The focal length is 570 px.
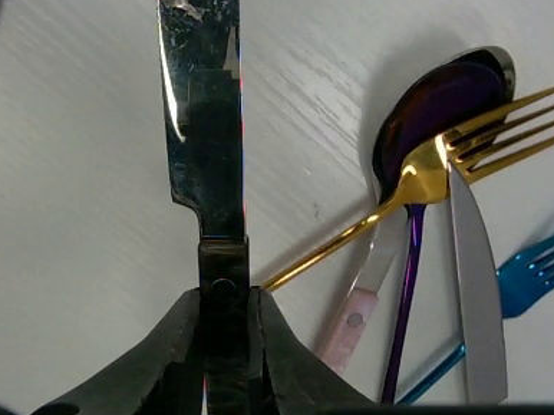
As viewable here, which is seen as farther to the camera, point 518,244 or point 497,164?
point 518,244

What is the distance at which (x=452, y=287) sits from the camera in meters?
0.233

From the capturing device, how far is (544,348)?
0.248 meters

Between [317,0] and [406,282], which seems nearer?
[317,0]

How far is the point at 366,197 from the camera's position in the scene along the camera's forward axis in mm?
218

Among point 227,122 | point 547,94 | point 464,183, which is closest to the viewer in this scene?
point 227,122

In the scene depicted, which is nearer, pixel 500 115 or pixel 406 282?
pixel 500 115

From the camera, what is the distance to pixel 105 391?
0.080m

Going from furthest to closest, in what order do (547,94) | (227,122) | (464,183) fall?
1. (464,183)
2. (547,94)
3. (227,122)

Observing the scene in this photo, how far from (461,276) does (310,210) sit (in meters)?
0.068

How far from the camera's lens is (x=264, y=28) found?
0.642 feet

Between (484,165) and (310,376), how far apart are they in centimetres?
14.8

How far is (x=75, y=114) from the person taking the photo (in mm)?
197

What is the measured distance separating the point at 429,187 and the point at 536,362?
0.101 meters

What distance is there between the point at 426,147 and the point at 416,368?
9.8cm

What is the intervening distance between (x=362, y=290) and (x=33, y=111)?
138 millimetres

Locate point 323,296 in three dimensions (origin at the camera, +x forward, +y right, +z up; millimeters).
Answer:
(229, 19, -36)

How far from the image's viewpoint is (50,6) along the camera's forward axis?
0.610 feet

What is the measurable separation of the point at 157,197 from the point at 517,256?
145mm

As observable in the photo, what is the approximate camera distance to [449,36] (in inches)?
8.03

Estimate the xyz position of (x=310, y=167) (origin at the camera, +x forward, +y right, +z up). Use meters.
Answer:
(0.212, 0.012, 0.015)

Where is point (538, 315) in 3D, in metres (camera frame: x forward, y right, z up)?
(0.242, 0.110, -0.046)

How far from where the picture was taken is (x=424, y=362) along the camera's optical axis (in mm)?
242
